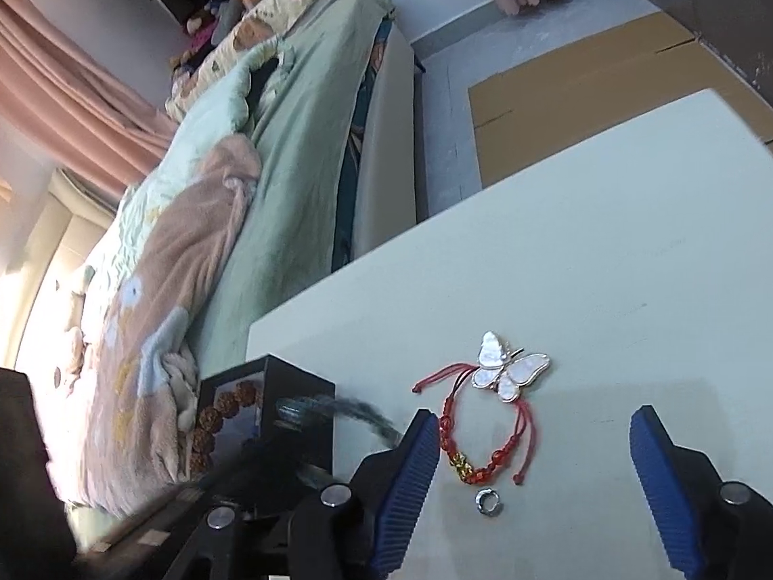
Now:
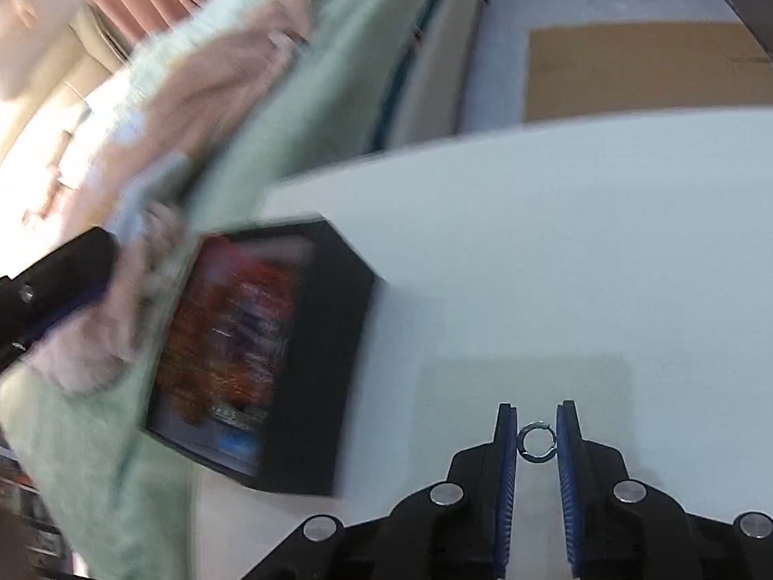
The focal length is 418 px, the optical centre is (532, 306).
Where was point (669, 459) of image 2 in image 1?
[557, 485]
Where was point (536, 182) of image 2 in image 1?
[430, 275]
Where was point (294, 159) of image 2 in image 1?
[269, 292]
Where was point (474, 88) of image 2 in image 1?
[432, 160]
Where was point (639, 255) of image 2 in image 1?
[511, 317]
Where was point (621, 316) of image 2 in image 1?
[503, 374]
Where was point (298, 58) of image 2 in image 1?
[253, 196]
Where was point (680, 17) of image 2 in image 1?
[602, 27]
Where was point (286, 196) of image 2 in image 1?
[266, 330]
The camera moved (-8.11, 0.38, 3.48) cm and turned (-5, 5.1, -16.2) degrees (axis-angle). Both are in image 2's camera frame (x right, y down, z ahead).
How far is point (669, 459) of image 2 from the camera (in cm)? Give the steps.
In image 1: (557, 485)
Lens distortion: too large to triangulate
Depth by eye: about 15.4 cm
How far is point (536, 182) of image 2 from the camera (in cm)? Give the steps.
In image 1: (430, 275)
Lens distortion: small
Corrected for the turn = (430, 275) rotated by (5, -5.1, 16.2) degrees = (407, 203)
Shift in x = 407 - 536 = -129 px
Pixels from centre = 407 - 532 = -125 px
Depth = (focal length * move right - pixels from centre * move ahead) / shift = (418 * (-8.11) - (-125) * 3.48) / (-129) = (-3389.98 - (-435)) / (-129) = -2954.98 / (-129) = 22.9 cm
